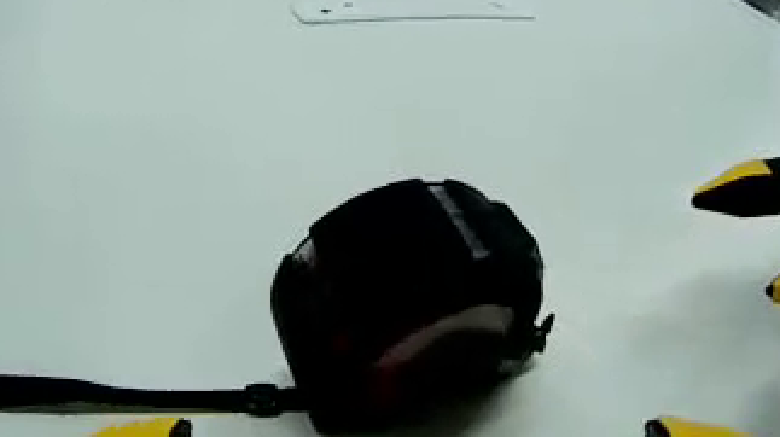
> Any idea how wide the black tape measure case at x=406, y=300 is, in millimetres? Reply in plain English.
The black tape measure case at x=406, y=300 is approximately 83 mm in width.
